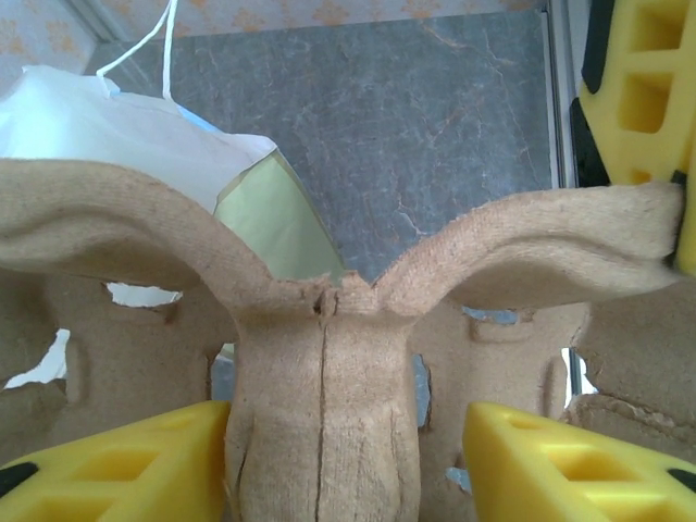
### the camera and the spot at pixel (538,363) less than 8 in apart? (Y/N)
Y

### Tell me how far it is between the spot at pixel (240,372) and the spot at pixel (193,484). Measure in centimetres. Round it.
about 2 cm

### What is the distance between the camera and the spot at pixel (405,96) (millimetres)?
about 552 mm

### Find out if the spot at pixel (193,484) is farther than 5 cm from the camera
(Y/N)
Y

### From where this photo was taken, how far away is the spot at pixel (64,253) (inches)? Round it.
about 3 in

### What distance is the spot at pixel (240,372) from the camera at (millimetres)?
about 73 mm

